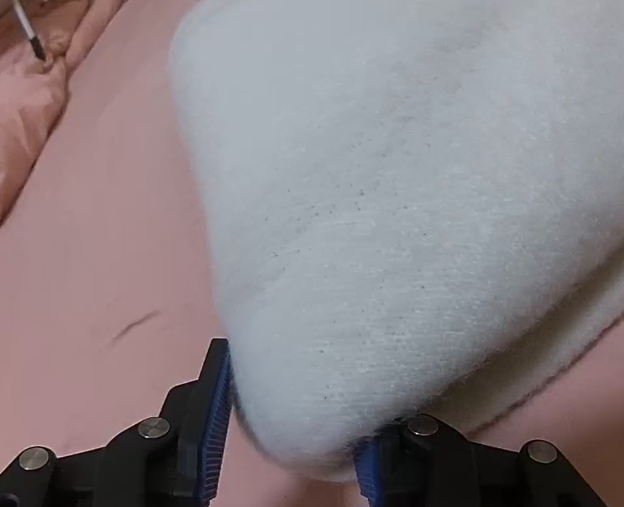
- deeper of the pink bed sheet @ (72, 260) and the white fuzzy knit garment @ (446, 168): The pink bed sheet.
- the spot at pixel (370, 240) or the spot at pixel (166, 160) farther away: The spot at pixel (166, 160).
- depth to the spot at pixel (329, 327): 3.1 in.
